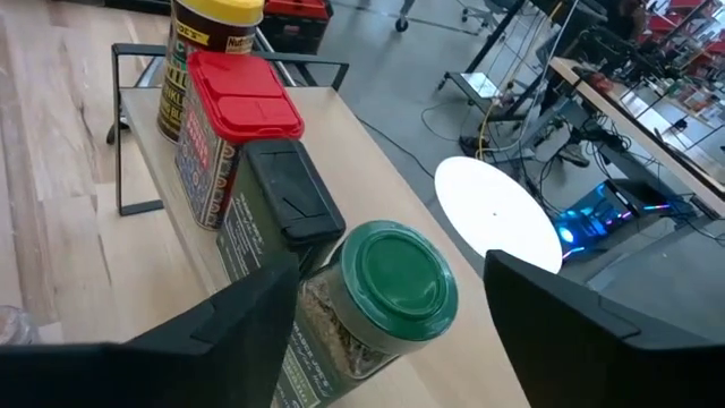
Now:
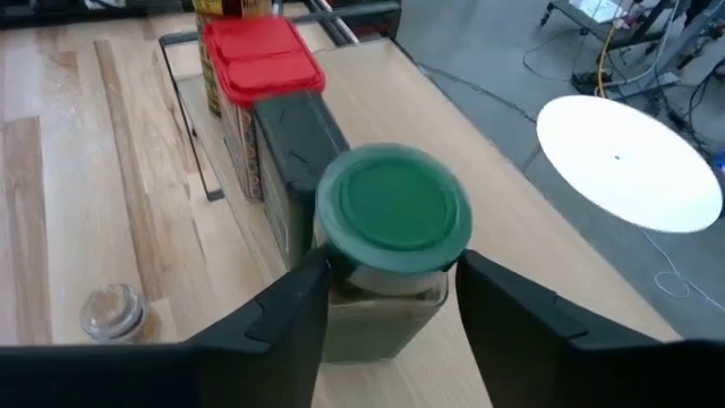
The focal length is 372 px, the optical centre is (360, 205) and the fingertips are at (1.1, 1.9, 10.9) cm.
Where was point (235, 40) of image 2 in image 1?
[222, 75]
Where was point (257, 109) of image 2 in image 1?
[248, 148]
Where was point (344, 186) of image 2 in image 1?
[364, 253]
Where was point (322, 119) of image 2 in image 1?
[307, 169]
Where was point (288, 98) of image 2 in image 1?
[274, 142]
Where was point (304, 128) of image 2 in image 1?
[292, 175]
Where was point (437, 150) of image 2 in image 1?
[376, 196]
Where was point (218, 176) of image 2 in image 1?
[165, 197]
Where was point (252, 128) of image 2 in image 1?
[232, 161]
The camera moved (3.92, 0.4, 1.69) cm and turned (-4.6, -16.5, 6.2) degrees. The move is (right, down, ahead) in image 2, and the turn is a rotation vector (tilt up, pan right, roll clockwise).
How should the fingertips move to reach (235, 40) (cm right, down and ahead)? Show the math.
Match in image 1: (222, 75)
Lens distortion: small
Corrected for the turn = (222, 75) rotated by (4.6, 16.5, -6.2) degrees = (319, 60)
Shift in x = 319 - 235 = 84 px
Pixels from centre = 319 - 360 = -41 px
Depth = (focal length * move right - pixels from centre * move ahead) / shift = (372 * 3.92 - (-41) * 1.69) / 84 = (1458.24 - (-69.29)) / 84 = 1527.53 / 84 = 18.2 cm
Right of the camera: about -6.2 cm
Down from the camera: about -8.2 cm
Offset = (right, down, depth) - fingertips = (-6.2, -8.2, 18.2) - (1.1, 1.9, 10.9) = (-7.3, -10.1, 7.3) cm
Between the fingers? no
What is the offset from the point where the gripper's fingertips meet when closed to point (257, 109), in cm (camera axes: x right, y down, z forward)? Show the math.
Match in image 1: (248, 148)
Lens distortion: small
Corrected for the turn = (248, 148) rotated by (4.6, 16.5, -6.2) degrees = (351, 127)
Shift in x = 351 - 257 = 94 px
Pixels from centre = 351 - 360 = -9 px
Depth = (focal length * move right - pixels from centre * move ahead) / shift = (372 * 3.92 - (-9) * 1.69) / 94 = (1458.24 - (-15.21)) / 94 = 1473.45 / 94 = 15.7 cm
Right of the camera = (x - centre x) * depth / focal length = (257 - 360) * 15.7 / 372 = -4.3 cm
Down from the camera = (y - centre y) * depth / focal length = (109 - 205) * 15.7 / 372 = -4.1 cm
Offset = (right, down, depth) - fingertips = (-4.3, -4.1, 15.7) - (1.1, 1.9, 10.9) = (-5.4, -6.0, 4.8) cm
Between the fingers? no
